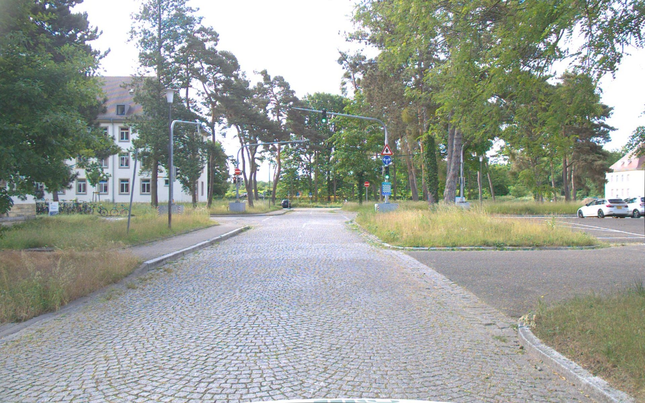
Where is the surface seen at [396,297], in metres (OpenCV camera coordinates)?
(1.08, 1.48, 8.54)

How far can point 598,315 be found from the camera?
6.28 m

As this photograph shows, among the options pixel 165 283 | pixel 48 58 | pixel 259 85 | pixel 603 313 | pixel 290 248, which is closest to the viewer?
pixel 603 313

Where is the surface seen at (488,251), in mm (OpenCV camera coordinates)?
(4715, 1486, 15930)

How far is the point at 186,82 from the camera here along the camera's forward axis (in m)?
54.0

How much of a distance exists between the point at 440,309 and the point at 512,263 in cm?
541

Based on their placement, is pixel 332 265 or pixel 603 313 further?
pixel 332 265

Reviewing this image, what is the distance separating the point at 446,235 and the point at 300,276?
28.8 ft

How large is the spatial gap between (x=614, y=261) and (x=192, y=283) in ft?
30.9

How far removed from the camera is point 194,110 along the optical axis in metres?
49.9

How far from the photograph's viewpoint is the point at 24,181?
889 centimetres

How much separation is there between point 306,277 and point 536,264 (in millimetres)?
5458

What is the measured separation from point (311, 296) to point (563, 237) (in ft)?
38.8

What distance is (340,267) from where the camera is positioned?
470 inches

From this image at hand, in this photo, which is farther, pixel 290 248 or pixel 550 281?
pixel 290 248

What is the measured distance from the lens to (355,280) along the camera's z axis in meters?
10.1

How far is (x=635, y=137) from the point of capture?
7611 millimetres

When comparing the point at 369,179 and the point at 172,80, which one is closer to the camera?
the point at 172,80

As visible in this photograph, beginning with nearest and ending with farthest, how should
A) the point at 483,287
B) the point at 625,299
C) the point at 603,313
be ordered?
the point at 603,313
the point at 625,299
the point at 483,287

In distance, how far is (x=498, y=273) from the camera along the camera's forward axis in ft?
36.7

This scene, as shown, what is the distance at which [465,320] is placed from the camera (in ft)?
23.5

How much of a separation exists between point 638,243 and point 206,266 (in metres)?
13.9

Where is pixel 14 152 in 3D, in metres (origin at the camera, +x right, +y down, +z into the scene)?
(-5.03, -0.70, 8.71)
